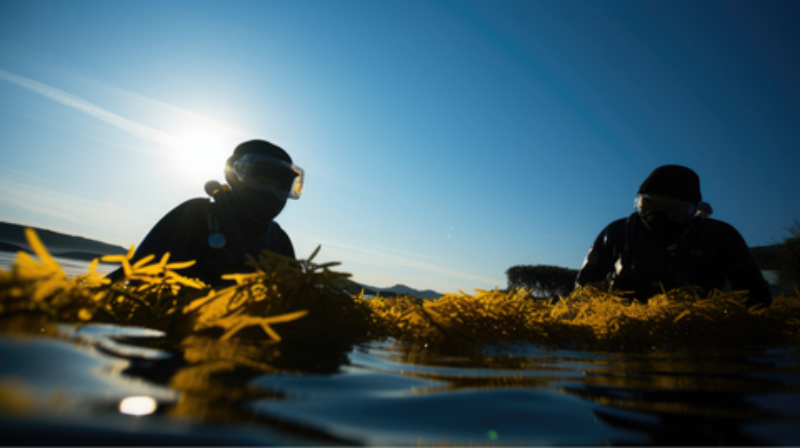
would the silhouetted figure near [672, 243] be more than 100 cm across No.
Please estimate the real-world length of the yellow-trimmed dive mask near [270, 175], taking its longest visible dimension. 23 cm.
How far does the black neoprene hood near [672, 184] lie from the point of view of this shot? 133 cm.
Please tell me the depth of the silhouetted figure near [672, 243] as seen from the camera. 134 cm.
